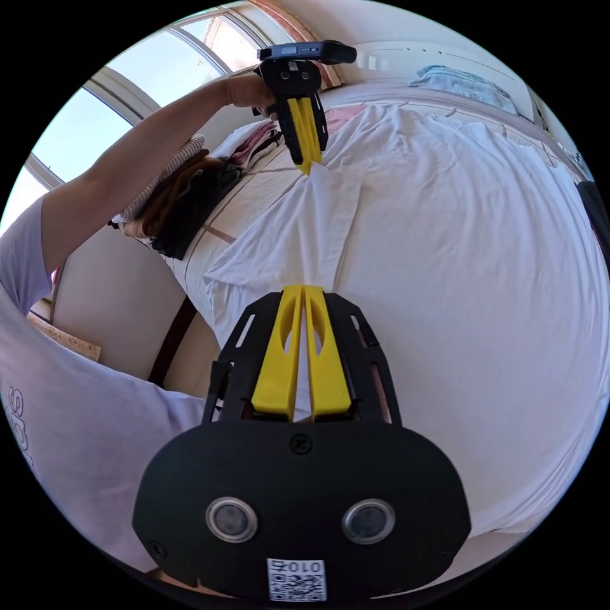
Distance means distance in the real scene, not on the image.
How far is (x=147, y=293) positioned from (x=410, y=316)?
1623 mm

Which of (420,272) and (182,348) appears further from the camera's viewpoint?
(182,348)

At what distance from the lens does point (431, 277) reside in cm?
14.2

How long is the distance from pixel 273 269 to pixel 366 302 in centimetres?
13.2

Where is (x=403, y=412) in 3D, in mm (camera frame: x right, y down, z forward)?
(82, 85, 123)

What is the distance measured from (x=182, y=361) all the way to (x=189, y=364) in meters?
0.13

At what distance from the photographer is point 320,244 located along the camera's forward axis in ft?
0.69

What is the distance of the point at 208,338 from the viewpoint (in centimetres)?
127.8

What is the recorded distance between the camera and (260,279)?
242 millimetres

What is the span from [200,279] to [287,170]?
0.31 metres

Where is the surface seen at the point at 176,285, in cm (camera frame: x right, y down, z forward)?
(-104.8, -20.7, 123.3)

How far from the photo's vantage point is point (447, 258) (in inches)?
5.47

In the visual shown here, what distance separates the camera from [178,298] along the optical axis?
1.30 meters

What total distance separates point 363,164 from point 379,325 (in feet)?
0.94

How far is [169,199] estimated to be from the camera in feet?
1.06

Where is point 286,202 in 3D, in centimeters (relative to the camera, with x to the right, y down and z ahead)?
(-3.2, -18.7, 27.5)

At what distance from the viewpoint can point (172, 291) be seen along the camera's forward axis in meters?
1.23

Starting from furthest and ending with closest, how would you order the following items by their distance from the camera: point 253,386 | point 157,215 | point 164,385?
point 164,385 → point 157,215 → point 253,386

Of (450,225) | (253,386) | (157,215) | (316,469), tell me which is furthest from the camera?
(157,215)

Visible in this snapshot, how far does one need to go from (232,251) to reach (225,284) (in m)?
0.07

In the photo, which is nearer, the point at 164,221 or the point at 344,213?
the point at 344,213

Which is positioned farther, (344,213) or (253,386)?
(344,213)

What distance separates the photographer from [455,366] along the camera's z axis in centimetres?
11.3
